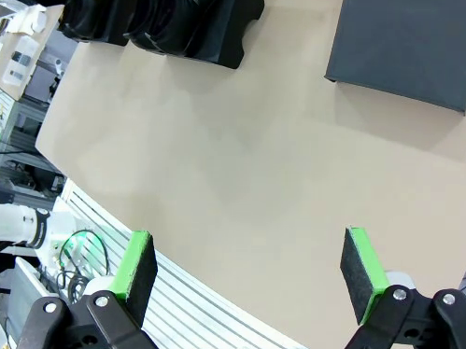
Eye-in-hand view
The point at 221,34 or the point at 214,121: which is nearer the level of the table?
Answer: The point at 214,121.
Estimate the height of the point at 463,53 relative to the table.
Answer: Approx. 78 millimeters.
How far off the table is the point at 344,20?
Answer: Approx. 84 millimeters.
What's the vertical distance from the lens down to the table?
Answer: Approx. 500 millimeters.
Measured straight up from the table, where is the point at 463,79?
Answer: Approx. 70 millimeters.
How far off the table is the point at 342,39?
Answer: Approx. 76 millimeters.
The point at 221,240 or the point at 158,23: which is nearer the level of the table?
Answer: The point at 221,240.
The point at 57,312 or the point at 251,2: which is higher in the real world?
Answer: The point at 57,312.
